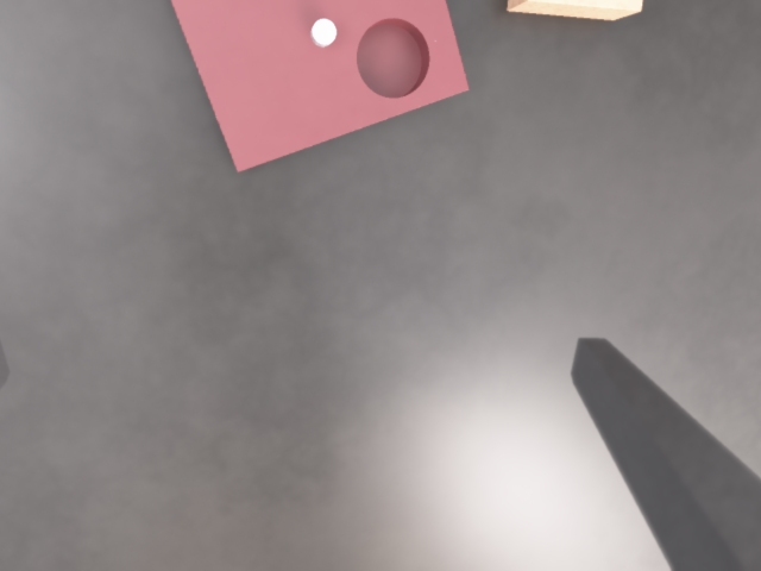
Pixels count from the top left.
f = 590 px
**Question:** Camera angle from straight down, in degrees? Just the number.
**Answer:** 19

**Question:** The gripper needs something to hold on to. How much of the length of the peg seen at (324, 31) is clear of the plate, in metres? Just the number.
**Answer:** 0.009

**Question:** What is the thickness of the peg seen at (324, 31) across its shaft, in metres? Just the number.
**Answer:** 0.013

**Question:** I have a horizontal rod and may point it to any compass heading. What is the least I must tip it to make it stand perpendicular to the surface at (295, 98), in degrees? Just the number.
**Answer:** 90

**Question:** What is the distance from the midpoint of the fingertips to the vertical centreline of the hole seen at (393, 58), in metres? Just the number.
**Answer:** 0.116

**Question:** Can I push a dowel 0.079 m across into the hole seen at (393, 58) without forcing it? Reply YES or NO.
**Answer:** NO

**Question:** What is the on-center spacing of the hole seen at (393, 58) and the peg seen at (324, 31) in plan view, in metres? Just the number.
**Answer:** 0.042

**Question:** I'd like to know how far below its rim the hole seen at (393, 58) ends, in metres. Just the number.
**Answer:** 0.016

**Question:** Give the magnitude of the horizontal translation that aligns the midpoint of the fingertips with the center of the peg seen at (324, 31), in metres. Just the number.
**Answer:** 0.103

